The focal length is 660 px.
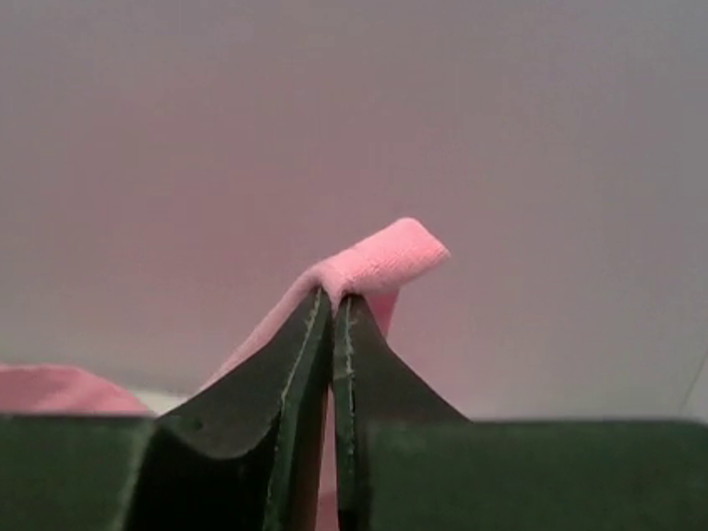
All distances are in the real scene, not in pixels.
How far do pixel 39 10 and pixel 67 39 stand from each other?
28 millimetres

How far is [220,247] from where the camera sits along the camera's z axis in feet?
2.06

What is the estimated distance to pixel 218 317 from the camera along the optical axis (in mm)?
693

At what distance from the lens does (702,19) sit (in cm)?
43.3

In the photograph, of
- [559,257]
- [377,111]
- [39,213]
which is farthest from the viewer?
[39,213]

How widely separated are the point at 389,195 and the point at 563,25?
0.19m

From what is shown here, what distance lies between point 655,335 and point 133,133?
51.3cm

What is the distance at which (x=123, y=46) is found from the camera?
50.8 cm

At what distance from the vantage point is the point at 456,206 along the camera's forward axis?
1.835 feet

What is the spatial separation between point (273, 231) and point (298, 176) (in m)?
0.07

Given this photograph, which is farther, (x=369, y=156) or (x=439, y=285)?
(x=439, y=285)

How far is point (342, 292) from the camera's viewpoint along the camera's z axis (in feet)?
0.46

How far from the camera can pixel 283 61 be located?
1.631ft

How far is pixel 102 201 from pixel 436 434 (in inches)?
24.68

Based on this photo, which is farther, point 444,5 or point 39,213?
point 39,213

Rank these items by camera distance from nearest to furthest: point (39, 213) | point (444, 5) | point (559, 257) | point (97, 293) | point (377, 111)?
1. point (444, 5)
2. point (377, 111)
3. point (559, 257)
4. point (39, 213)
5. point (97, 293)

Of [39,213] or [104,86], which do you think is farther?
[39,213]

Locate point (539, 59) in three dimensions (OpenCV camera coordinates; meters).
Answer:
(0.136, -0.150, 0.468)

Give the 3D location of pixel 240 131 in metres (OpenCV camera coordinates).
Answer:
(-0.094, -0.111, 0.541)

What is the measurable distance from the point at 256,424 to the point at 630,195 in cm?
51.4

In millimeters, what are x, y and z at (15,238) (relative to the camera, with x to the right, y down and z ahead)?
(-340, -27, 659)

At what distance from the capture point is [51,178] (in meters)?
0.60

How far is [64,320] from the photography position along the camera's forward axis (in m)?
0.73
